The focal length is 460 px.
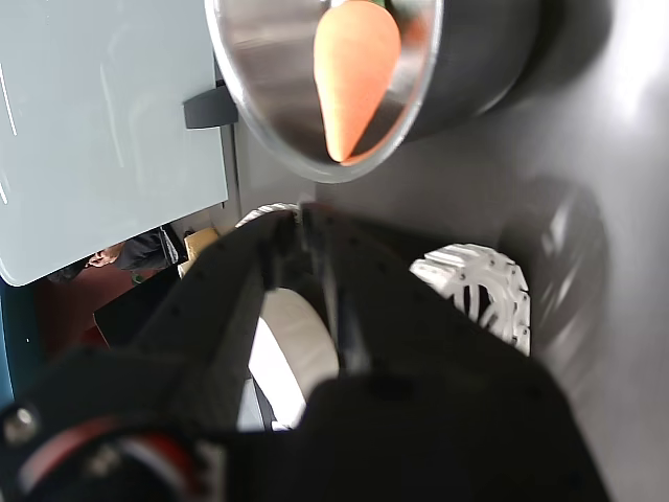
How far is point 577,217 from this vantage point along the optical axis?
0.216 meters

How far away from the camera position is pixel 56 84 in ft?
1.316

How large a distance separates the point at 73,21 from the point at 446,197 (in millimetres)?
422

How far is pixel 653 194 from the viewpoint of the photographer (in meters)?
0.168

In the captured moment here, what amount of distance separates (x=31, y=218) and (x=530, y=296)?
558 mm

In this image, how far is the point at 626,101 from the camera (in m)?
0.162

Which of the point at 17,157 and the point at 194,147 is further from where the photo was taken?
the point at 194,147

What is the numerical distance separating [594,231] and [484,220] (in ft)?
0.270

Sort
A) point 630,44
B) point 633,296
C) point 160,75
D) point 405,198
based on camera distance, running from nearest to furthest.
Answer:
point 630,44, point 633,296, point 405,198, point 160,75

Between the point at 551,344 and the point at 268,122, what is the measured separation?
23.4cm

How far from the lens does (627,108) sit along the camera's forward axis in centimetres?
16.3

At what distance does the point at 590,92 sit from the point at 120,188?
538 millimetres

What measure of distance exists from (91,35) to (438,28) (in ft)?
1.416

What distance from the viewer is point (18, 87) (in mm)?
369

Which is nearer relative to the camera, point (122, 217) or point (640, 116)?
point (640, 116)

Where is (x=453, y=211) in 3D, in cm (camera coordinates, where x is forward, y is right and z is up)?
(29.9, 8.8, 2.9)

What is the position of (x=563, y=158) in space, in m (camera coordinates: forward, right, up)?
(0.210, 0.129, 0.052)

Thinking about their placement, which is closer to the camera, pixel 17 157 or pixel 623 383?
pixel 623 383

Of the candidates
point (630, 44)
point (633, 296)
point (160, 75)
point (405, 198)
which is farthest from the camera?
point (160, 75)

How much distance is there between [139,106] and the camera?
0.487 metres

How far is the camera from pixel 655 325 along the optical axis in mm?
186

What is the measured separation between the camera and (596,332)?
0.741 feet

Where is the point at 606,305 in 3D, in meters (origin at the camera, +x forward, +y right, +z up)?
(0.215, 0.162, -0.030)
